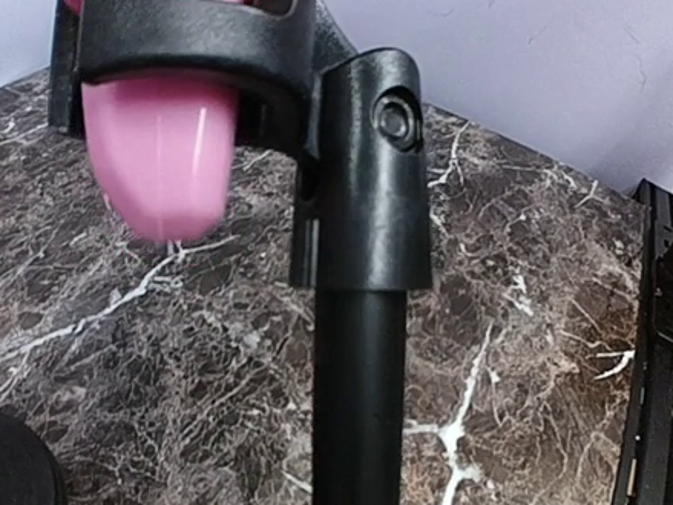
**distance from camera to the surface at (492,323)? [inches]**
14.2

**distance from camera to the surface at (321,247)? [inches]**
3.1

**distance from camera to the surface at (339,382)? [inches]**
3.1

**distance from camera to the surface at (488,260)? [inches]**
16.3

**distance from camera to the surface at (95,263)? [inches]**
13.4

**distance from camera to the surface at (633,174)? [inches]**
23.9

